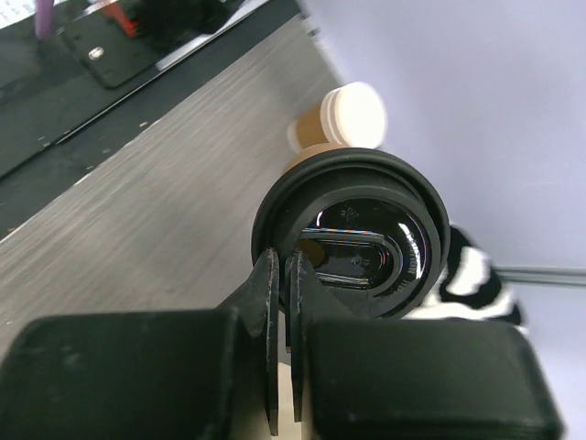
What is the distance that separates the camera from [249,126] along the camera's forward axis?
1.628 ft

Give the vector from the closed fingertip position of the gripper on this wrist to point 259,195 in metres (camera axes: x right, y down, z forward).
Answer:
(-0.046, -0.051, 0.350)

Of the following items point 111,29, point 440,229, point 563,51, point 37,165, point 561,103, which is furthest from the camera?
point 561,103

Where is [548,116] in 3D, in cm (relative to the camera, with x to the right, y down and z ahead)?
(38.4, -15.5, 53.7)

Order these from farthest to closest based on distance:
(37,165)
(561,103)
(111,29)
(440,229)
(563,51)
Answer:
(561,103) > (563,51) > (111,29) > (37,165) > (440,229)

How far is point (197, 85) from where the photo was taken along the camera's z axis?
0.456 meters

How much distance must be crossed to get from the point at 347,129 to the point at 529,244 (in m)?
0.512

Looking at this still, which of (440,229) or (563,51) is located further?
(563,51)

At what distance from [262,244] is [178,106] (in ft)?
1.120

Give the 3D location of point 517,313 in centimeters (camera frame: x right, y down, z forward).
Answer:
(39.7, 16.6, 63.1)

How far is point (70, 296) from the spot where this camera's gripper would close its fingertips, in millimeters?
304

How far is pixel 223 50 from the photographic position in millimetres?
484

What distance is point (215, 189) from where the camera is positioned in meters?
0.458

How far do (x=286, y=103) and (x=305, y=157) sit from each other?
401 millimetres

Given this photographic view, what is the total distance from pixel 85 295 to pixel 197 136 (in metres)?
0.220

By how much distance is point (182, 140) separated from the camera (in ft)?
1.427

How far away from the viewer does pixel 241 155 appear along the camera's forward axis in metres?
0.485

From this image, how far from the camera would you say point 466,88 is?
57.5 centimetres

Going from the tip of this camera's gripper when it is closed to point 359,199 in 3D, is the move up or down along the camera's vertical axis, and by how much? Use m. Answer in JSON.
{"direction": "up", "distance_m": 0.026}

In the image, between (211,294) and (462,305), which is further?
(462,305)

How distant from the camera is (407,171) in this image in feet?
0.482

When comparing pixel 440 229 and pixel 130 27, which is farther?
pixel 130 27

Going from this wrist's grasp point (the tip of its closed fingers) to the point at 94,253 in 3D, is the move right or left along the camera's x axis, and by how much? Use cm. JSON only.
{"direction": "left", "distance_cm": 20.3}

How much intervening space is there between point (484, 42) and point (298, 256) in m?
0.540

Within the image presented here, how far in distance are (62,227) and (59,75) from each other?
0.153 meters

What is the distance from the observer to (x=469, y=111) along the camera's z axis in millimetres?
599

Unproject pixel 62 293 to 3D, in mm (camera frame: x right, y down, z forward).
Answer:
(-227, 73, 348)
